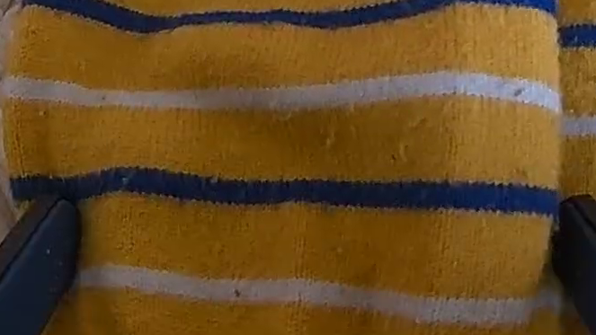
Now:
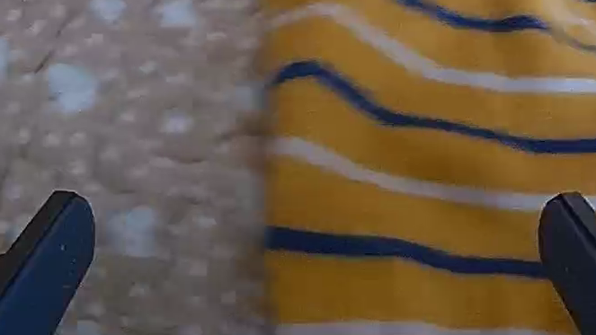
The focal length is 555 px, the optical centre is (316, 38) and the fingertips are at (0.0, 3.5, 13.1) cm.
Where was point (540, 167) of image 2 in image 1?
[342, 45]
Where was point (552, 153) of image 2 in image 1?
[359, 24]
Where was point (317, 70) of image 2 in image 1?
out of view
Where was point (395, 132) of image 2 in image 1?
[147, 40]
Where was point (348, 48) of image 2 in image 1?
out of view
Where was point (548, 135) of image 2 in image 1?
[354, 1]
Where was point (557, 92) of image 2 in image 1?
out of view
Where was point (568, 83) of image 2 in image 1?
out of view
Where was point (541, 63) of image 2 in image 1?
out of view
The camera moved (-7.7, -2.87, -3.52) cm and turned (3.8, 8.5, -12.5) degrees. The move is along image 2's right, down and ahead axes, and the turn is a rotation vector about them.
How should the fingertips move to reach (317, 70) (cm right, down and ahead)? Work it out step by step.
In image 1: out of view, so can't triangulate
Depth ≈ 14.6 cm
Right of the camera = (x - centre x) · depth / focal length = (317 - 316) · 14.6 / 555 = 0.0 cm
Down from the camera = (y - centre y) · depth / focal length = (70 - 38) · 14.6 / 555 = 0.8 cm
From the fingertips = (right, down, depth) - fingertips = (0.0, 0.8, 14.6) - (0.0, 3.5, 13.1) = (0.0, -2.7, 1.5) cm
Between the fingers? no
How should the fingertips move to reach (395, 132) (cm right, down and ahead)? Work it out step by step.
In image 1: (147, 40)
Lens distortion: small
With the camera's turn undone = (147, 40) rotated by (-3.8, -8.5, 12.5) degrees = (52, 30)
Shift in x = 52 - 395 = -343 px
Pixels from centre = 52 - 316 = -264 px
Depth = (focal length · move right - pixels from centre · move ahead) / shift = (555 · (-7.7) - (-264) · (-3.52)) / (-343) = (-4273.5 - 929.28) / (-343) = -5202.78 / (-343) = 15.2 cm
Right of the camera = (x - centre x) · depth / focal length = (395 - 316) · 15.2 / 555 = 2.2 cm
Down from the camera = (y - centre y) · depth / focal length = (132 - 38) · 15.2 / 555 = 2.6 cm
From the fingertips = (right, down, depth) - fingertips = (2.2, 2.6, 15.2) - (0.0, 3.5, 13.1) = (2.2, -0.9, 2.1) cm
Between the fingers? no
